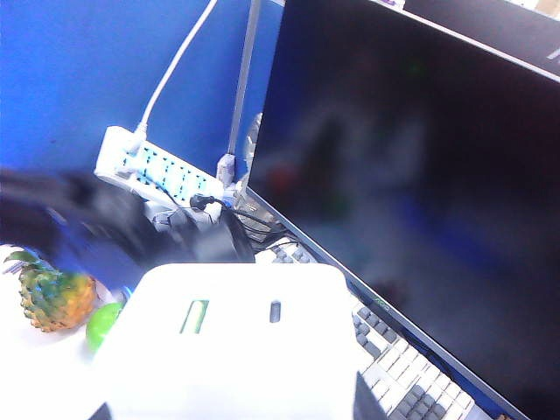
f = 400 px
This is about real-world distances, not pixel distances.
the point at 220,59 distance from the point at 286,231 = 37.7 centimeters
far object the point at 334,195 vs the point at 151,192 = the point at 151,192
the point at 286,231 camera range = 83.6 centimeters
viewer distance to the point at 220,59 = 81.2 centimeters
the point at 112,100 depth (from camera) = 70.1 centimeters
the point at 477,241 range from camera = 44.4 centimeters
